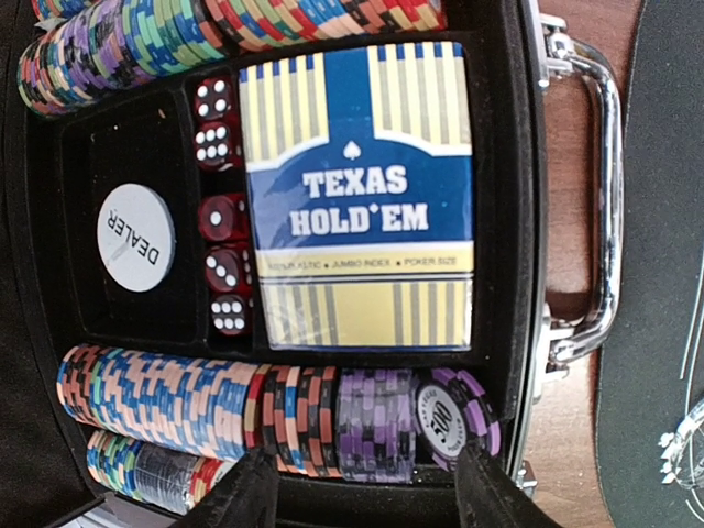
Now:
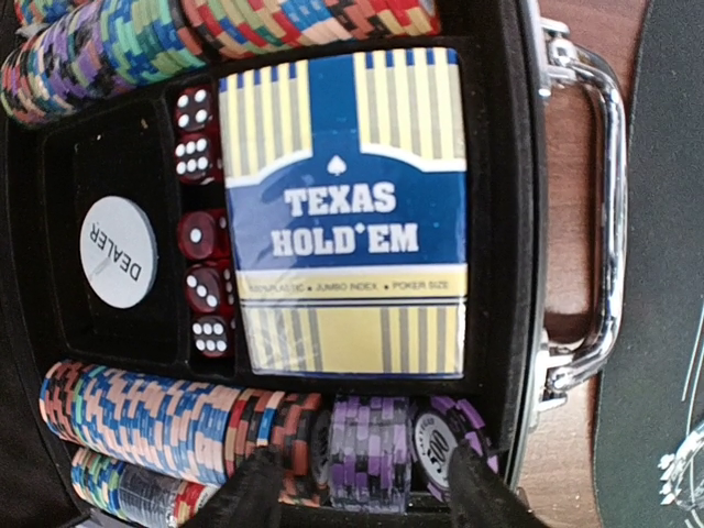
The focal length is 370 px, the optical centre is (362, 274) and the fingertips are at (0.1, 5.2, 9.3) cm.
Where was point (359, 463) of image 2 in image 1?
[366, 433]
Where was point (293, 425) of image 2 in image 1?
[315, 395]
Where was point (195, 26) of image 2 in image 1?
[216, 21]
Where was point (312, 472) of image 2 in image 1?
[334, 440]
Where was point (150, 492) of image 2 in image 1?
[166, 471]
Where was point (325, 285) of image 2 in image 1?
[340, 262]
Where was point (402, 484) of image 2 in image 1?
[406, 452]
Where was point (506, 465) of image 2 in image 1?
[511, 439]
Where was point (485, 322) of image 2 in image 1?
[491, 297]
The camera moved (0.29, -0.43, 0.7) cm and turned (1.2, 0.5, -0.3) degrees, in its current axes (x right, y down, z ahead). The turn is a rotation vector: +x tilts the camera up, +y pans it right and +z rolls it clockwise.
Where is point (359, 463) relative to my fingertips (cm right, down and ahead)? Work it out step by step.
Same point in image 1: (366, 433)
Lens distortion: too large to triangulate
Depth by eye ≈ 9.3 cm
Right of the camera ≈ -0.1 cm
Down from the camera ≈ 5.2 cm
Offset = (right, down, depth) - fingertips = (-0.1, 5.2, 9.3) - (0.1, 5.2, 9.3) = (-0.2, 0.0, 0.0) cm
Would closing now pinch that exact spot? yes
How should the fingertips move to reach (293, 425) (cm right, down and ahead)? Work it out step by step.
Same point in image 1: (315, 395)
Lens distortion: too large to triangulate
Depth by eye ≈ 10.0 cm
Right of the camera ≈ -2.0 cm
Down from the camera ≈ 4.3 cm
Offset = (right, down, depth) - fingertips = (-2.0, 4.3, 10.0) - (0.1, 5.2, 9.3) = (-2.1, -0.9, 0.7) cm
Would closing now pinch that exact spot? maybe
